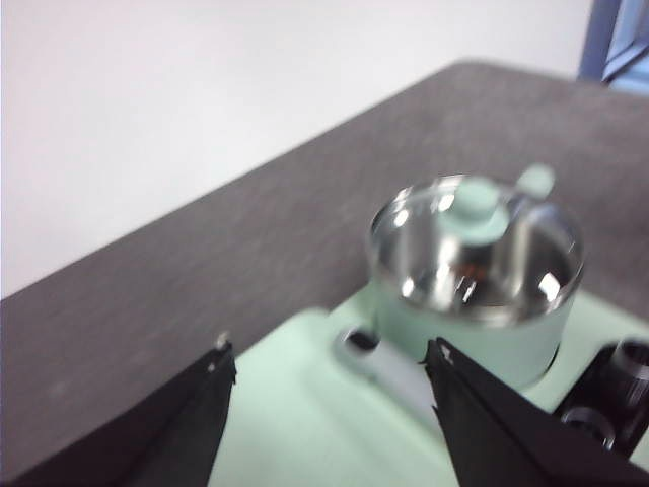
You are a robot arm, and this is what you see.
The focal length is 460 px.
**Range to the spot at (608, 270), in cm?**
51.1

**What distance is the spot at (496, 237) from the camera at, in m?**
0.328

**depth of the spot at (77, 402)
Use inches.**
17.9

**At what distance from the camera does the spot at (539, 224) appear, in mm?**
371

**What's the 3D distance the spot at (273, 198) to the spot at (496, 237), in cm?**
43.0

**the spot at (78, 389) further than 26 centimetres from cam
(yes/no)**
Yes.

